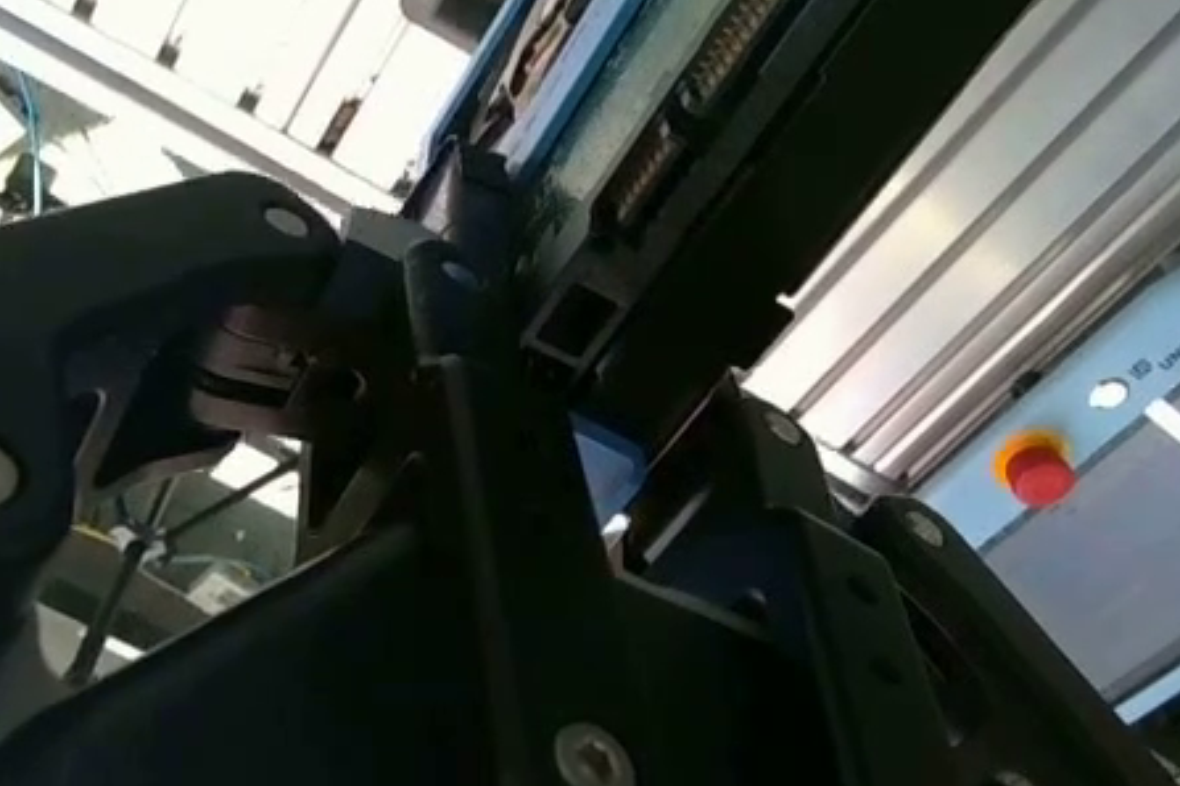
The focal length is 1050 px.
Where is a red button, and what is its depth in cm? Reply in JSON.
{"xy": [1041, 476], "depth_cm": 50.5}
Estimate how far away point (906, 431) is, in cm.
56.0
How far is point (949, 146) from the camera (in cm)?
47.6
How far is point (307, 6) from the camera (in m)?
0.453
